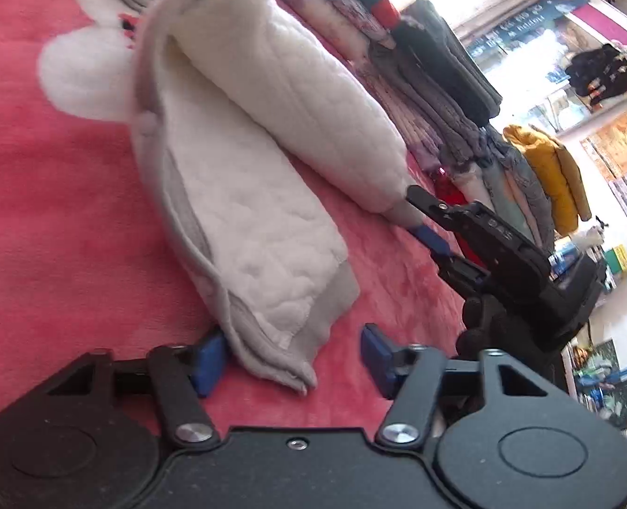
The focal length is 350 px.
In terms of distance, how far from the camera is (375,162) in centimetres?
24.6

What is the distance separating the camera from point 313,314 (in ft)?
0.620

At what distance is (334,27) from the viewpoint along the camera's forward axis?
1.469 ft

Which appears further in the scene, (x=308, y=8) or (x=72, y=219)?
(x=308, y=8)

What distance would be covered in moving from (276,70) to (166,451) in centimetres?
18.1

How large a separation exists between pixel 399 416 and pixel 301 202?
159 mm

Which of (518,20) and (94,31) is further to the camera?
(518,20)

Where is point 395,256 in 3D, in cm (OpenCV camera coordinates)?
(7.8, 0.2, 32.4)

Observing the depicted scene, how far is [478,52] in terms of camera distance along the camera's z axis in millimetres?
1829

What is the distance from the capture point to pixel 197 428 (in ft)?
0.200

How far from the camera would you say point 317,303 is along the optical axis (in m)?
0.195

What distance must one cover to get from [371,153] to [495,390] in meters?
0.198

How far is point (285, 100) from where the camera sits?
0.618 ft

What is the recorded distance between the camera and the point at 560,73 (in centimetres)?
146.4

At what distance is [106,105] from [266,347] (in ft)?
0.454

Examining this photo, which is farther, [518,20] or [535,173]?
[518,20]

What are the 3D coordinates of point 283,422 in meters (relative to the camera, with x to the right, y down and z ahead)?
(-0.013, 0.078, 0.150)

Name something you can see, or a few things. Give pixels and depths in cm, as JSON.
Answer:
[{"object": "white quilted trousers", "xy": [250, 192], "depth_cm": 18.2}, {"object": "pink blanket", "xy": [15, 206], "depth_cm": 9.0}]
